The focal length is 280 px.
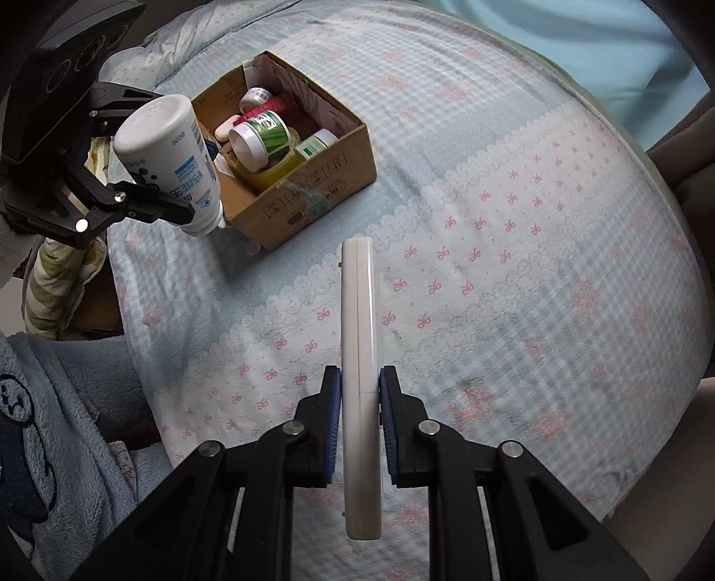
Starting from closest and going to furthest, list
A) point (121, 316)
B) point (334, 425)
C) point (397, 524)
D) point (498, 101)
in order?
point (334, 425), point (397, 524), point (498, 101), point (121, 316)

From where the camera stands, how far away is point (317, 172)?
243 millimetres

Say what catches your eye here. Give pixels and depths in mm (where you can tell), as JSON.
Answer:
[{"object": "white remote control", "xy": [359, 322], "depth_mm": 120}, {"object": "box", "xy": [312, 188], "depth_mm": 259}, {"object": "blue fleece blanket", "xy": [53, 424]}]

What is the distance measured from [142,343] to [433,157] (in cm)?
49.4

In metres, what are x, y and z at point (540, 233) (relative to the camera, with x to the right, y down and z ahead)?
(0.216, -0.084, 0.263)

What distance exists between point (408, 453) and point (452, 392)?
0.686ft

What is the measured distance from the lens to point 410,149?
1.006 ft

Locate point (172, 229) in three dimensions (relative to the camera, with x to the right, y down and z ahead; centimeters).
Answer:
(-29.2, -11.8, 34.9)

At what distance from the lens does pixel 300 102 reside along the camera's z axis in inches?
12.95

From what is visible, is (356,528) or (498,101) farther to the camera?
(498,101)

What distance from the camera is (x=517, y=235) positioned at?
0.268m

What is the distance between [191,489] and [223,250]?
0.327 metres

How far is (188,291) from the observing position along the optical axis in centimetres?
32.4

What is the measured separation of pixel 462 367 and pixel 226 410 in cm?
27.7

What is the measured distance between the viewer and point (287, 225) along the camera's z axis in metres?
0.289

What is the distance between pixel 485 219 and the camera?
0.910ft

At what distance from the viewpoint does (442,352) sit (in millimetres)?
266

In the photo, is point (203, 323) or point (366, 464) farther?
point (203, 323)
